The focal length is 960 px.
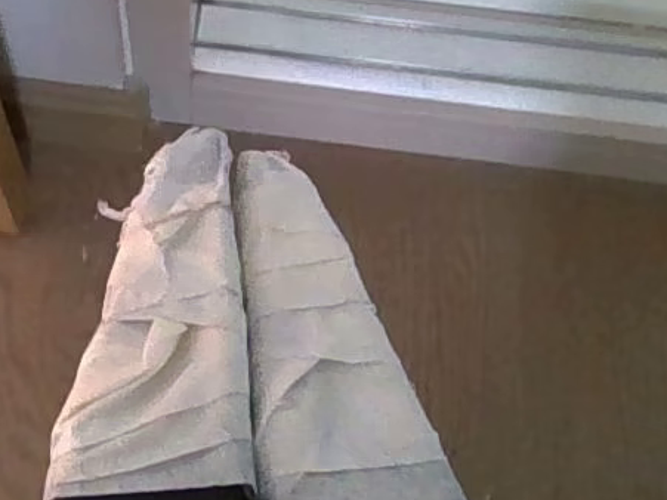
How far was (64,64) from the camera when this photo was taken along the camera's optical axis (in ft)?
2.27

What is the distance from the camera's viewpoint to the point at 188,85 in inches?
29.58

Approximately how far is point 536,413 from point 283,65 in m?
0.32

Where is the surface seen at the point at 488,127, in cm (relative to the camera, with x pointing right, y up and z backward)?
(11.6, 9.6, -78.8)

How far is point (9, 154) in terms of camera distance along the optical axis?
655 mm

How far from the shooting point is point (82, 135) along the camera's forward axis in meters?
0.75

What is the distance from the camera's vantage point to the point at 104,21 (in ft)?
2.12

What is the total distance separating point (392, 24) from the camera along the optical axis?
779 millimetres

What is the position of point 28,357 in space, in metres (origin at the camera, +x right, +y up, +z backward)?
(-0.225, -0.080, -0.693)

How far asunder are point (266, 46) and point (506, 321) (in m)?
0.28

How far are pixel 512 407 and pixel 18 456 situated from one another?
0.36 m

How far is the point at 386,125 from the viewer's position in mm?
789

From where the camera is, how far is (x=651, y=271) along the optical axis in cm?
80.8

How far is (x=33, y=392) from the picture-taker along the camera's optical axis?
684 mm

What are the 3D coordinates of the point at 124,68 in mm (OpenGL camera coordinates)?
(-156, 136, -706)
